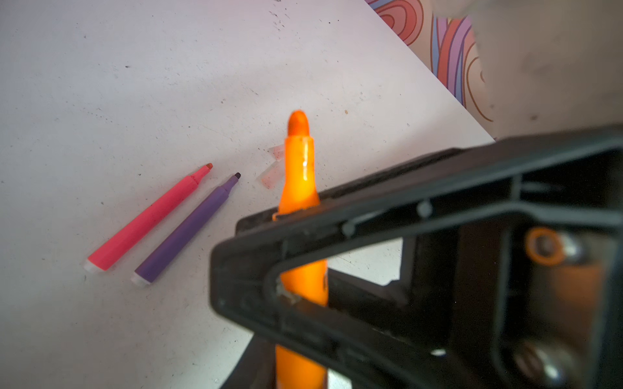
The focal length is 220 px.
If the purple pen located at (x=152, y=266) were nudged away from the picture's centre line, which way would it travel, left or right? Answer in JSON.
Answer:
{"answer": "left"}
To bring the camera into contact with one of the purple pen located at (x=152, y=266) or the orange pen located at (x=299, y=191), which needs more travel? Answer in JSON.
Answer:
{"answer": "the purple pen"}
